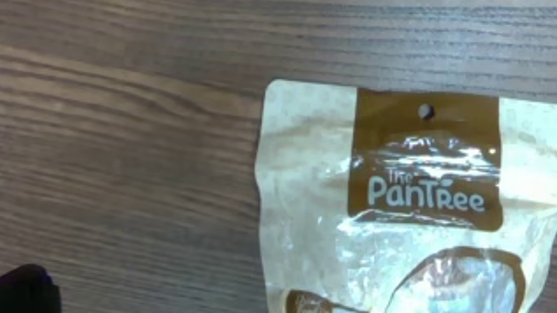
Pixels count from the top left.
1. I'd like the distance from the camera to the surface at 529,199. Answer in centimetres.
25.7 cm
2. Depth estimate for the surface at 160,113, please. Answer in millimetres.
285 mm
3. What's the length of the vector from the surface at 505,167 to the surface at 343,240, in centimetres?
8.2 cm
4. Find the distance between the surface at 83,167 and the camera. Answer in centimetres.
29.3 cm
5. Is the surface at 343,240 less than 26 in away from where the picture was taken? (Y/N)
Y
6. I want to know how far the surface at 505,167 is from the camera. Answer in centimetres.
25.8 cm
